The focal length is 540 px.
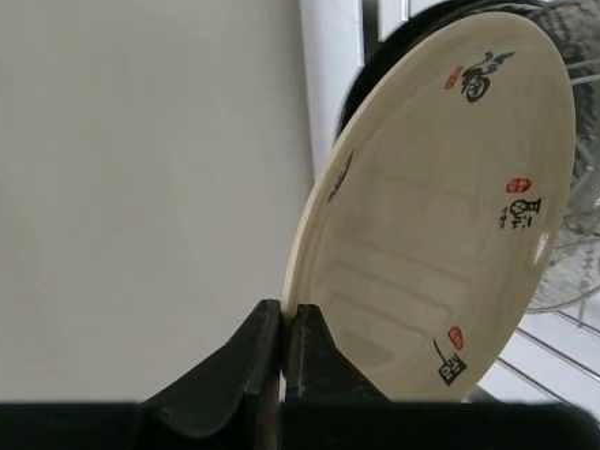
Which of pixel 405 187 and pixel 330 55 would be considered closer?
pixel 405 187

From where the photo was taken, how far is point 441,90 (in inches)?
6.22

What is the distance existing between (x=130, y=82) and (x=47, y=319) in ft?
0.803

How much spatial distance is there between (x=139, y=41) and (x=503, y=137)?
39.8 centimetres

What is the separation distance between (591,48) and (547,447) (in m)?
0.309

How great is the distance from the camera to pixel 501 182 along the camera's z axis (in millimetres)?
199

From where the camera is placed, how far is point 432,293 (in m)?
0.200

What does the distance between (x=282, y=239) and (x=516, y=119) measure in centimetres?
46.6

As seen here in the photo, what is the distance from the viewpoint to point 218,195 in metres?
0.580

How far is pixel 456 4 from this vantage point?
257 mm

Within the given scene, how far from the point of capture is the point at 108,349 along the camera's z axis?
57.0 centimetres

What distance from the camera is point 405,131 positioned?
0.158 m

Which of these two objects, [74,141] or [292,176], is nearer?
[74,141]

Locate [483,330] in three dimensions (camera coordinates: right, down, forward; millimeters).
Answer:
(75, 43, 215)

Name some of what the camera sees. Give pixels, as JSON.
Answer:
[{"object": "black plate", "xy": [389, 53]}]

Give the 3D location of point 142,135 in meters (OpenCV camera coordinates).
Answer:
(-0.151, -0.085, 0.520)

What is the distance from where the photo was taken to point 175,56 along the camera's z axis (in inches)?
20.20

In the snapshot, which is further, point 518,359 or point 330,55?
point 330,55
